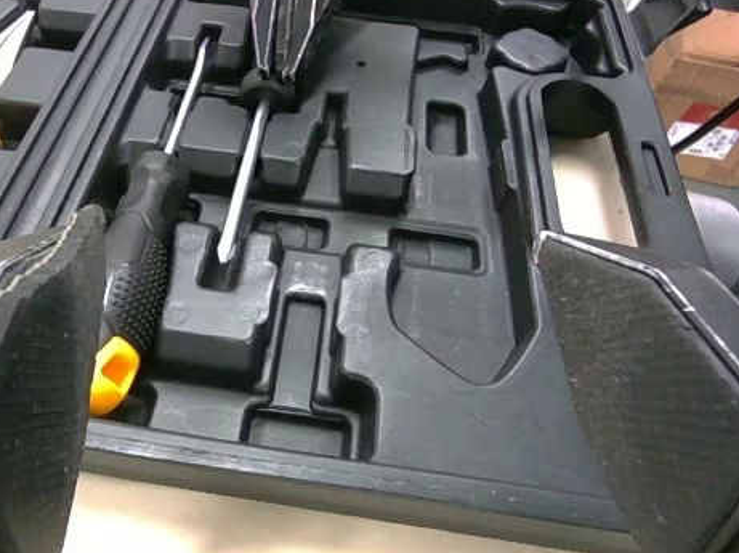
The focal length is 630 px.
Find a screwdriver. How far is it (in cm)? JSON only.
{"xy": [138, 238], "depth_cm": 18.0}
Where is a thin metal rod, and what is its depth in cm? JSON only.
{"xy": [226, 246], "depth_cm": 18.6}
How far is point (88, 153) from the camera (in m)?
0.194
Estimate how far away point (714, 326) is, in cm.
6.6
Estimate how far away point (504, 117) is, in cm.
21.6
